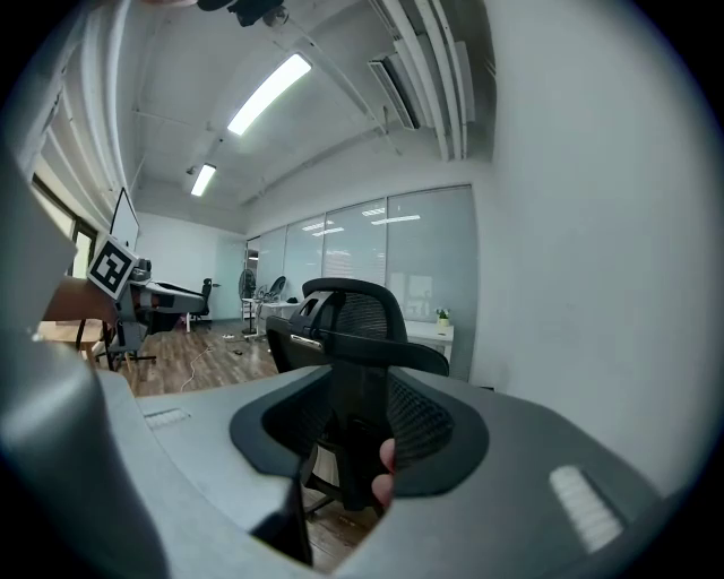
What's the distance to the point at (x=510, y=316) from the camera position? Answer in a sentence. The estimated depth of the point at (x=510, y=316) from the camera is 1.30 m.
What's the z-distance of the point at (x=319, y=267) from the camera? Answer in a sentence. Seen from the camera, the point at (x=319, y=267) lies at a depth of 2.63 m.
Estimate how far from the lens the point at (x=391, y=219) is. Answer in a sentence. The camera sees the point at (x=391, y=219) at a depth of 2.04 m.
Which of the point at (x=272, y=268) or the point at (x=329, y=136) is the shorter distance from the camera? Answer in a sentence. The point at (x=272, y=268) and the point at (x=329, y=136) differ in depth, and the closer of them is the point at (x=329, y=136).
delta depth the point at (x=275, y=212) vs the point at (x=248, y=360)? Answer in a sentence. The point at (x=275, y=212) is farther from the camera than the point at (x=248, y=360) by 1.36 m.
